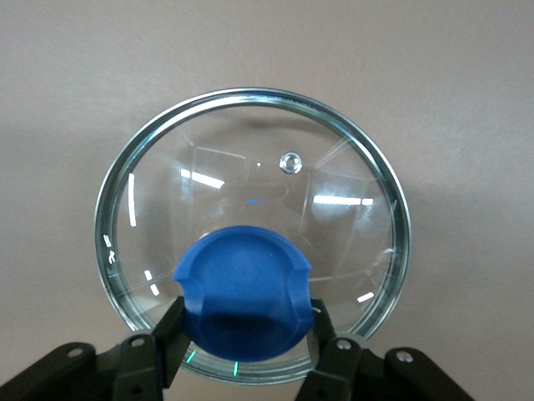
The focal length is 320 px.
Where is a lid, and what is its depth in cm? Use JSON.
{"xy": [282, 166], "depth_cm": 19.3}
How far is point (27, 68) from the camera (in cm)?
20.9
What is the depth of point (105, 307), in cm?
23.5
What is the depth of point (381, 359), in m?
0.11
